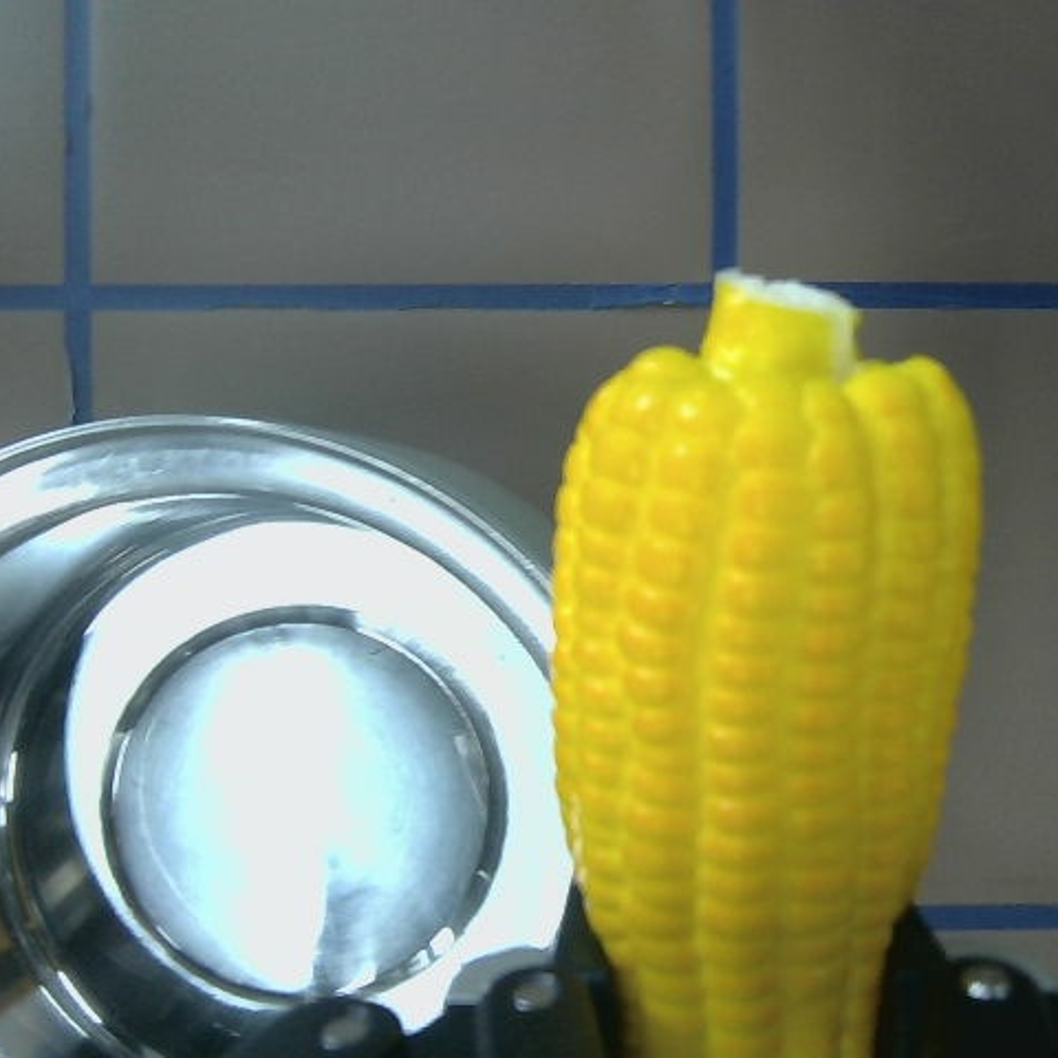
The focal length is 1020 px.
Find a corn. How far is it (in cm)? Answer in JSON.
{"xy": [765, 545], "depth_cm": 10.0}
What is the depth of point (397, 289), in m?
0.381
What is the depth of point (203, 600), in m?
0.338
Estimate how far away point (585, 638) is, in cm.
11.1
